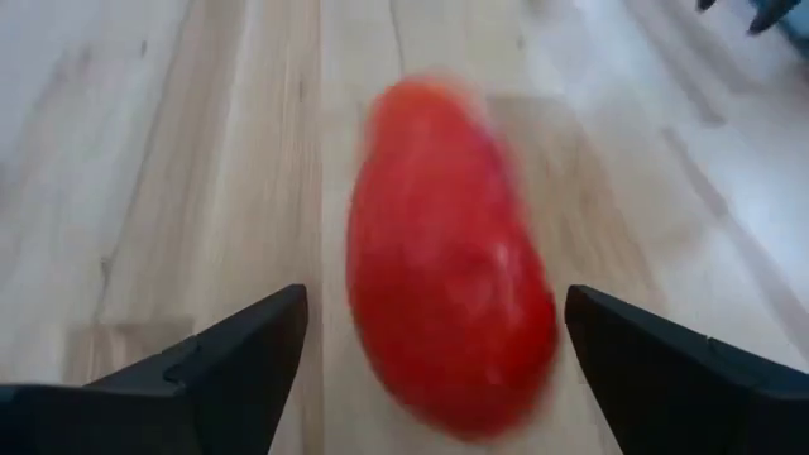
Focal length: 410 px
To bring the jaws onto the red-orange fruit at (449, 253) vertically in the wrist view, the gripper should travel 0.5 inches up.
